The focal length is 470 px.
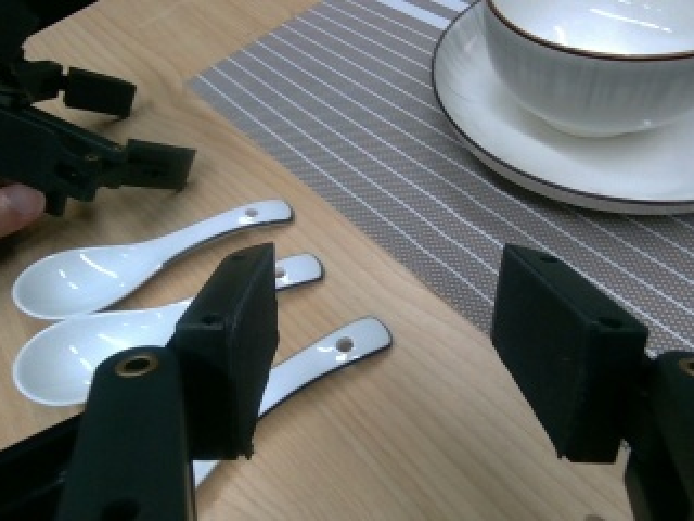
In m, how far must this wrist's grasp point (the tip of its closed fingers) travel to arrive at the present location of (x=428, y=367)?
0.091

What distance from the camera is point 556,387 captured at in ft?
0.261

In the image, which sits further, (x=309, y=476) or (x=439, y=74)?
(x=439, y=74)

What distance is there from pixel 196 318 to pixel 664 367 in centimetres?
6.8

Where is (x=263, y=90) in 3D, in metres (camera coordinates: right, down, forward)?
(-0.055, -0.113, 0.312)

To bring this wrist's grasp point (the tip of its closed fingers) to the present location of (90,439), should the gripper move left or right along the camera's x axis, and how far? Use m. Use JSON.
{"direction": "left", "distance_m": 0.037}

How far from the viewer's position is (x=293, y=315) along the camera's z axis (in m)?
0.214

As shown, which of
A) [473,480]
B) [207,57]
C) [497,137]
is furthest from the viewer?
[207,57]

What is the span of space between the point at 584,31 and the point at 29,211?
288 mm

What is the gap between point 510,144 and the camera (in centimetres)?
24.2

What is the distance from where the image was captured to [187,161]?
25.5 centimetres

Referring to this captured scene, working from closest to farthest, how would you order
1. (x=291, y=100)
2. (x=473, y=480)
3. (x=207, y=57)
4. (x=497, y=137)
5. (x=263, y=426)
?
(x=473, y=480)
(x=263, y=426)
(x=497, y=137)
(x=291, y=100)
(x=207, y=57)

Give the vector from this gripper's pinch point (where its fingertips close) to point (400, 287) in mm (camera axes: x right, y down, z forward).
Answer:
(17, 6, 102)

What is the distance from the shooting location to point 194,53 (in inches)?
13.79

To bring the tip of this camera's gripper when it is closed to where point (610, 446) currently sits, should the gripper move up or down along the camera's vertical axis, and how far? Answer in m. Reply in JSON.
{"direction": "down", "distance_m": 0.023}

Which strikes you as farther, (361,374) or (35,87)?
(35,87)

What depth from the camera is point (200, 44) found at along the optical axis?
35.7cm

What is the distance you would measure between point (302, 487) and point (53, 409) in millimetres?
119

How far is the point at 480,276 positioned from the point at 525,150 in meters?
0.075

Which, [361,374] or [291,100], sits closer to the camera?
[361,374]

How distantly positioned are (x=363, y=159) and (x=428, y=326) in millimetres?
106

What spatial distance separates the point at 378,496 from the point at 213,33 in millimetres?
343

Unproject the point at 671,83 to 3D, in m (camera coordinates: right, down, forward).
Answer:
(0.119, -0.065, 0.173)

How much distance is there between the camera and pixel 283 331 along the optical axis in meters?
0.211

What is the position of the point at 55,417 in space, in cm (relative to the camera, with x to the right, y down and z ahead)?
(-12.8, 6.9, 20.3)

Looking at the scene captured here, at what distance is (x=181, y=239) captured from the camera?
23.3 cm

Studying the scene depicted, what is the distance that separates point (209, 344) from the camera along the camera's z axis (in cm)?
7.0
